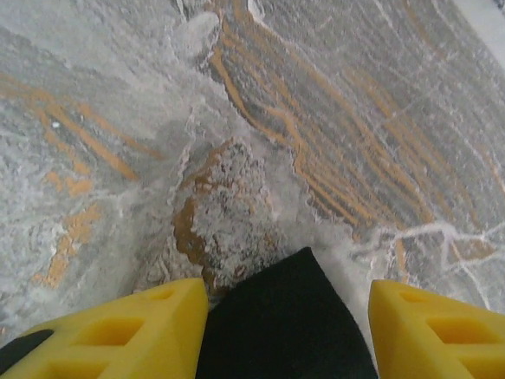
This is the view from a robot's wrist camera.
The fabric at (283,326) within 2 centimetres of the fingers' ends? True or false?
True.
